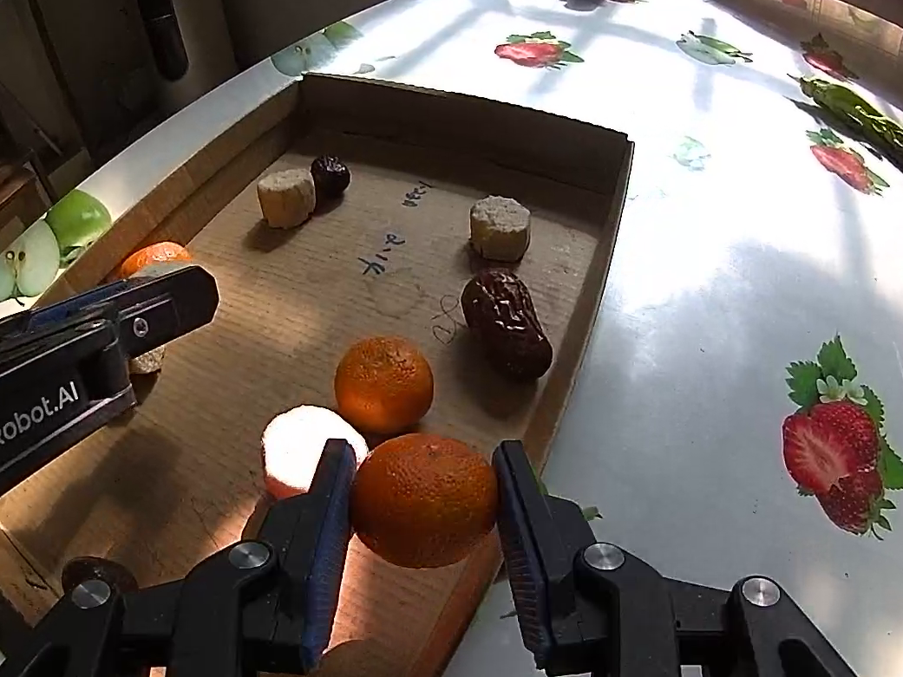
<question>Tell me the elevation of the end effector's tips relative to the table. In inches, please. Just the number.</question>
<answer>1.8</answer>
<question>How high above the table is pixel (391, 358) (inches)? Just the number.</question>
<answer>1.1</answer>
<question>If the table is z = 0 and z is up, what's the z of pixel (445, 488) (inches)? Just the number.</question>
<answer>2.6</answer>
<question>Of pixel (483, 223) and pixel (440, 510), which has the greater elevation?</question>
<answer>pixel (440, 510)</answer>
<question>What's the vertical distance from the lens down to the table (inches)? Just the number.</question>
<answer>6.6</answer>
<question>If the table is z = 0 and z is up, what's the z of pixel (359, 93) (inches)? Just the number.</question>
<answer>1.0</answer>
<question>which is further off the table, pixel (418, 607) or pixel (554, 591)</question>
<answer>pixel (554, 591)</answer>
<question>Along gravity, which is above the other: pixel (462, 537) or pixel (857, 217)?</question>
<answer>pixel (462, 537)</answer>
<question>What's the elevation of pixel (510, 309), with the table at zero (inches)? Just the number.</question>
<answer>0.9</answer>
